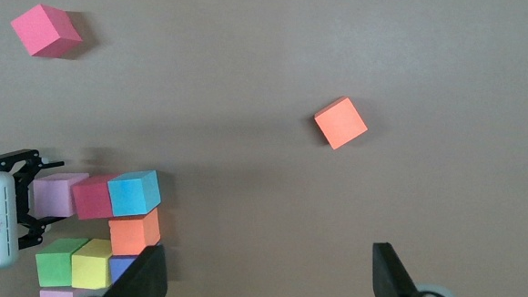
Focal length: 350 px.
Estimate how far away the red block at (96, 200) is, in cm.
59.2
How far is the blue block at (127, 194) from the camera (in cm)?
55.4
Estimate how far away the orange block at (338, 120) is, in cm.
56.0
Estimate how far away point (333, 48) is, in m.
0.596
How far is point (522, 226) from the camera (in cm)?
61.5
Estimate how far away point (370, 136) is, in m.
0.610
